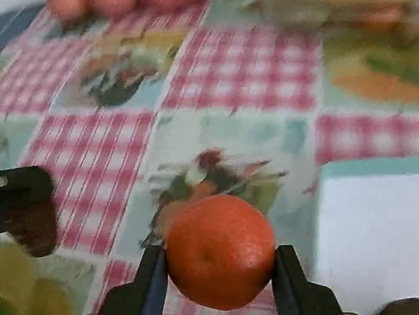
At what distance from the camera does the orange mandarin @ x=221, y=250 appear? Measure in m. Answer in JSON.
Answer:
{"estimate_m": 0.107}
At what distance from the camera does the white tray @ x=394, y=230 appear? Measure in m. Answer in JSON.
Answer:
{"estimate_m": 0.194}
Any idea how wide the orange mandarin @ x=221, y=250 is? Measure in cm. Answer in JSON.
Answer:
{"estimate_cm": 3.5}
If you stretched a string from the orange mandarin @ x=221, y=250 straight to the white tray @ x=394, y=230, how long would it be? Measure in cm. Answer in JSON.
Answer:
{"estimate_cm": 13.7}
